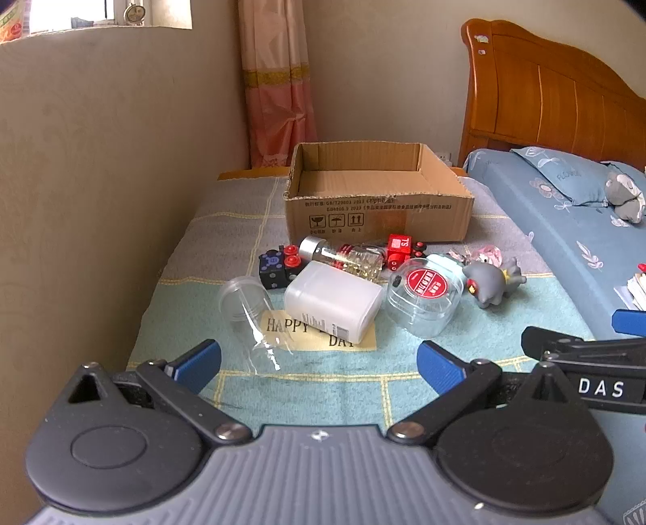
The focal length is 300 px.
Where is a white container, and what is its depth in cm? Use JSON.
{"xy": [330, 299], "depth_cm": 28.0}
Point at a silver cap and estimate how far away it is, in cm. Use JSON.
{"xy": [310, 243], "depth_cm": 34.7}
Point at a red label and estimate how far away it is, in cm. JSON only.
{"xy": [427, 283], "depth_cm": 29.3}
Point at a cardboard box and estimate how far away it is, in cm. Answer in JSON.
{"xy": [337, 204], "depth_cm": 35.7}
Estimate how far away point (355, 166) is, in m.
0.565
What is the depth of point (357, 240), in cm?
39.5
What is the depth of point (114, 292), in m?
0.347
